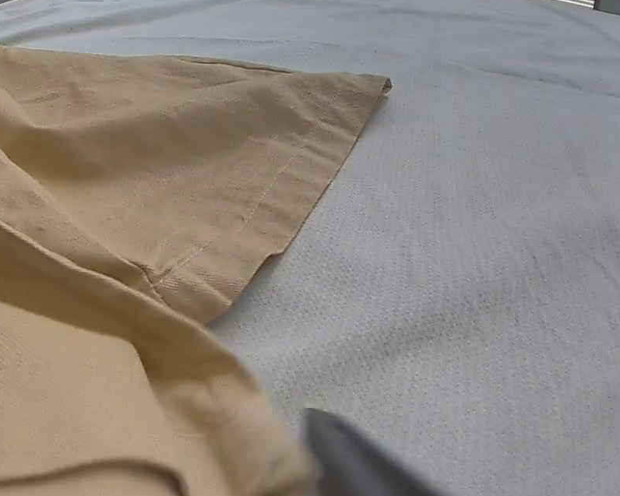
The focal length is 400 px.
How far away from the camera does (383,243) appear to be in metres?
0.151

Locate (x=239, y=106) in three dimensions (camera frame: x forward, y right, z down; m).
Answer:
(0.194, -0.034, -0.071)

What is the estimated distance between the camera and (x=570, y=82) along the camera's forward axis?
0.306 meters

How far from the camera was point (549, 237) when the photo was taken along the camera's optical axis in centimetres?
15.9

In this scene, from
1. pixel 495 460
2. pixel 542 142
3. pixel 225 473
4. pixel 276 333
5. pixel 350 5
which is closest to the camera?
pixel 225 473

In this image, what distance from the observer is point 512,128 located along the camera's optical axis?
233mm

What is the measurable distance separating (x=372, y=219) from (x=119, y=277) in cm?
9.8

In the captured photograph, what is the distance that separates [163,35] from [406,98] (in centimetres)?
28.3

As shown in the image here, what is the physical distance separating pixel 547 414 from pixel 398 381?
4.3cm

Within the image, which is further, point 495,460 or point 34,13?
point 34,13

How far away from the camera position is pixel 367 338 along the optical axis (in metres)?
0.119

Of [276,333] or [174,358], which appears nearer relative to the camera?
[174,358]

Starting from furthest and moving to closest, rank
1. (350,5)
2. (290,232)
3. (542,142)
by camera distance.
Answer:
1. (350,5)
2. (542,142)
3. (290,232)

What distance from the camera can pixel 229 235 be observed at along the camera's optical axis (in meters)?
0.137

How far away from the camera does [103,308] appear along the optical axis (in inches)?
3.15

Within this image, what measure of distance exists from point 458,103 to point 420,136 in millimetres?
63

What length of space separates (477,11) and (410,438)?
1.993 ft

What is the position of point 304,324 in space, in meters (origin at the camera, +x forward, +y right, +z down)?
(0.122, -0.001, 0.023)

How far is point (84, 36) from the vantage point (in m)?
0.399

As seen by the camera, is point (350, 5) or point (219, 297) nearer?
point (219, 297)

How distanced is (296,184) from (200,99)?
67 mm

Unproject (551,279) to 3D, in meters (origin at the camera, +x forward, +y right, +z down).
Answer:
(0.141, 0.088, 0.013)

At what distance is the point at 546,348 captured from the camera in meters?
0.119
